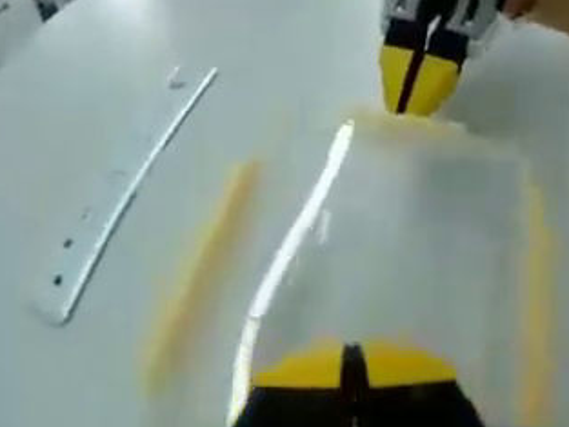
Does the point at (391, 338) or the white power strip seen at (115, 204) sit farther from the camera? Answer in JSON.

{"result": "white power strip seen at (115, 204)"}

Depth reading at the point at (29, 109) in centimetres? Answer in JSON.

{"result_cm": 45.4}

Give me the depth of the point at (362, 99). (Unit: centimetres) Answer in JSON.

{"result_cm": 32.3}

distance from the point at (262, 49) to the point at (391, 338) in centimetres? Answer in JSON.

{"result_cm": 33.6}

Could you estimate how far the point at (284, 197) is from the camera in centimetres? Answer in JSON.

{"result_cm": 27.8}

